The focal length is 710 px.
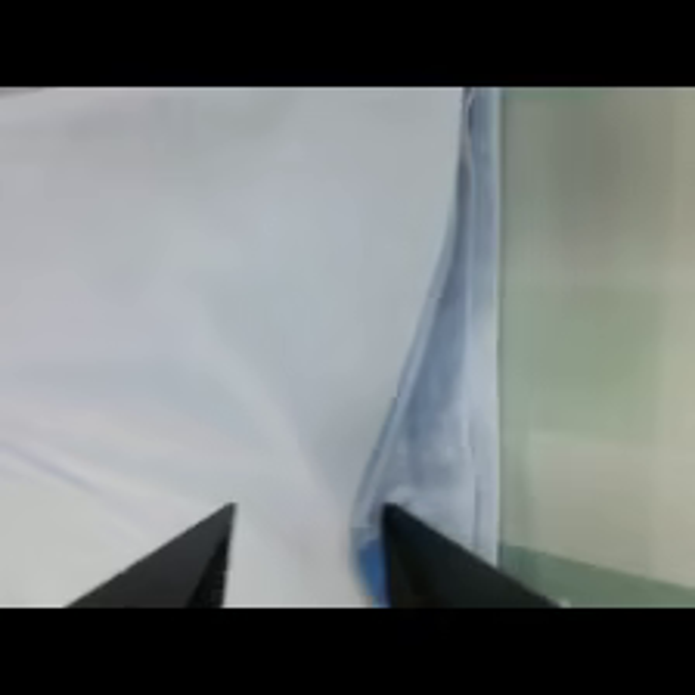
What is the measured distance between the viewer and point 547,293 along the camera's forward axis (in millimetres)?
183

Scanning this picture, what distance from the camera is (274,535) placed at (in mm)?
295

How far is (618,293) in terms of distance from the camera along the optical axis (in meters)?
0.17

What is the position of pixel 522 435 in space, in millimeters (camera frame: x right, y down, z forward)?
(64, 14, 206)

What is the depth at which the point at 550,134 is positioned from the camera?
0.544ft

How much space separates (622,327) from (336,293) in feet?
0.28

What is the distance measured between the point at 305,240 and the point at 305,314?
0.03 m

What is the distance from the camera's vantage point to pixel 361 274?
0.707ft

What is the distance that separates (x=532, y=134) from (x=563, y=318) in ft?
0.15

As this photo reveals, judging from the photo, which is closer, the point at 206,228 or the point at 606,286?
the point at 606,286

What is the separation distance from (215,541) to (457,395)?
85mm

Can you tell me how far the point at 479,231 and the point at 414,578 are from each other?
0.09 metres

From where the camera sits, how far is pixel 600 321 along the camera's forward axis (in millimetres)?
179

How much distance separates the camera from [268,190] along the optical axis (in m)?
0.22

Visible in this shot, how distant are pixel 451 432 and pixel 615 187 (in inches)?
3.32

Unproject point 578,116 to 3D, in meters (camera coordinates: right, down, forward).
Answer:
(0.062, -0.061, 0.161)

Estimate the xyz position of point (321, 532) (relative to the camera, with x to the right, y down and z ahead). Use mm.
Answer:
(8, 57, 277)

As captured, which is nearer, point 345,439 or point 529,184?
point 529,184

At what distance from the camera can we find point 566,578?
0.726ft

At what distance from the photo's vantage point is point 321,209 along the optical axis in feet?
0.70
